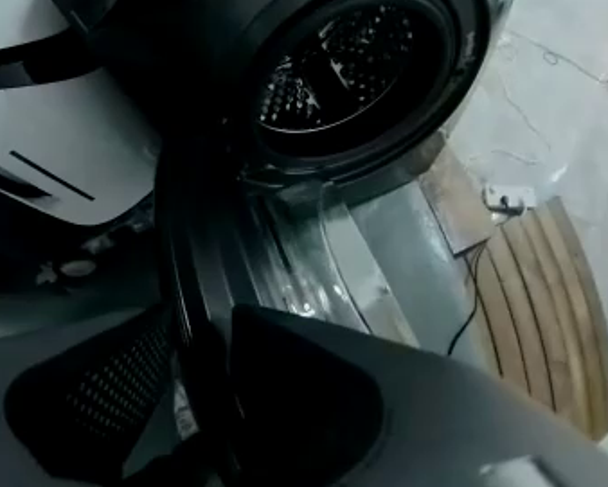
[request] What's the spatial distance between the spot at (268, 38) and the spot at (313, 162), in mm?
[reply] I'd say 332 mm.
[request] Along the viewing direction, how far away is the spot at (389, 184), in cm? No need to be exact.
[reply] Roughly 83 cm from the viewpoint.
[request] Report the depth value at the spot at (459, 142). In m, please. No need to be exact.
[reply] 0.91 m, roughly.
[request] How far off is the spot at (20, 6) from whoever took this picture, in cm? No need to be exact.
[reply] It's 15 cm away.
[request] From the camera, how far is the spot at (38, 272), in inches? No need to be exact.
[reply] That's 29 in.
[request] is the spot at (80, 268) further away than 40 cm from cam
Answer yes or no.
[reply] yes
